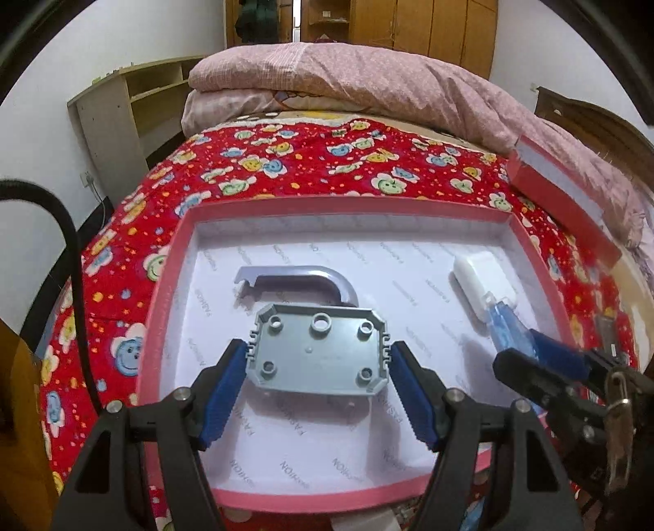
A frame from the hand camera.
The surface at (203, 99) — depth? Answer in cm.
50.3cm, roughly.

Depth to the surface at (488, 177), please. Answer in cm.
Around 31.4cm.

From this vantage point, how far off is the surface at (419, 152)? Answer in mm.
Approximately 336mm.

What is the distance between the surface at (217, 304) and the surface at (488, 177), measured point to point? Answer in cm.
42.4cm or so.

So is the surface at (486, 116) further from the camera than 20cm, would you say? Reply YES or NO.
YES

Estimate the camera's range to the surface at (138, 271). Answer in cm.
That's 16.1cm.

